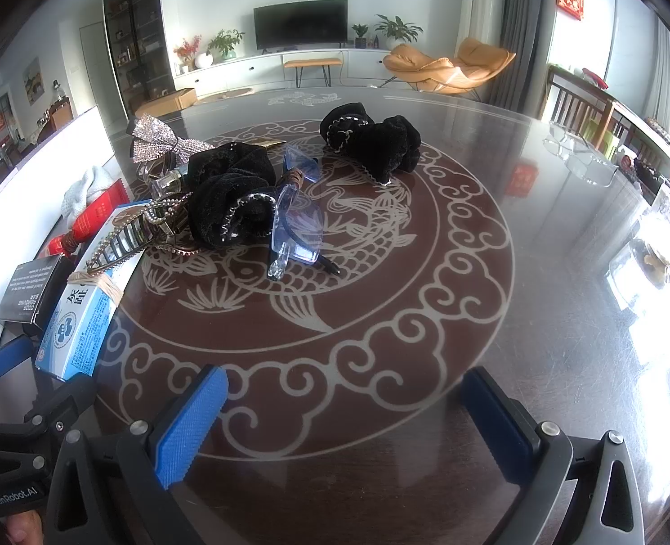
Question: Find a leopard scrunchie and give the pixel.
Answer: can't see any leopard scrunchie

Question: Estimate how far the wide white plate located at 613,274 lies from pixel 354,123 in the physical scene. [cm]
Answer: no wide white plate in this image

